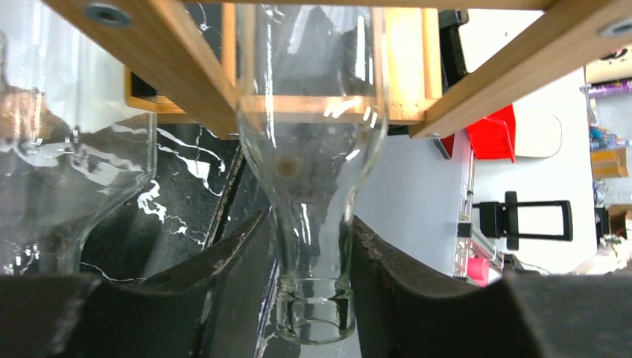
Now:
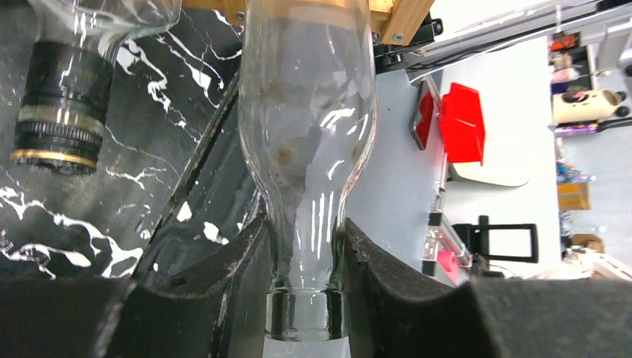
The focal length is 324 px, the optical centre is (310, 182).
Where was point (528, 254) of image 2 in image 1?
[561, 232]
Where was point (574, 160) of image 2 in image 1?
[609, 123]
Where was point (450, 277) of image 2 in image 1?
[482, 284]
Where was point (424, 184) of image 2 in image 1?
[451, 194]
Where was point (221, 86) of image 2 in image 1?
[222, 168]
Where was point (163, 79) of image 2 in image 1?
[155, 185]
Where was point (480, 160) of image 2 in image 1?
[511, 156]
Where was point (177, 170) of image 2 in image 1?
hidden
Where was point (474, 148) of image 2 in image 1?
[504, 145]
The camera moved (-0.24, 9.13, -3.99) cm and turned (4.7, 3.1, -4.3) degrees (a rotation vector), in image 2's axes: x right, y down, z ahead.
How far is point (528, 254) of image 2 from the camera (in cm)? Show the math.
Match in image 1: (561, 232)
Lens distortion: small
With the camera's turn undone = (561, 232) rotated by (-4.7, -3.1, 4.3) degrees = (533, 275)
Shift in y = 275 − 254 = 21 px
Pixels from centre = 275 − 182 = 93 px
Depth = (focal length × move down − pixels from centre × move ahead) ÷ shift = (324 × 9.13 − 93 × (-3.99)) ÷ 21 = (2958.12 − (-371.07)) ÷ 21 = 3329.19 ÷ 21 = 158.5 cm
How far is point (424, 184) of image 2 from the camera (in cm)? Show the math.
Match in image 1: (451, 194)
Lens distortion: small
With the camera's turn undone = (451, 194) rotated by (-4.7, -3.1, 4.3) degrees = (429, 230)
Shift in y = 230 − 184 = 46 px
Pixels from centre = 230 − 182 = 48 px
Depth = (focal length × move down − pixels from centre × move ahead) ÷ shift = (324 × 9.13 − 48 × (-3.99)) ÷ 46 = (2958.12 − (-191.52)) ÷ 46 = 3149.64 ÷ 46 = 68.5 cm
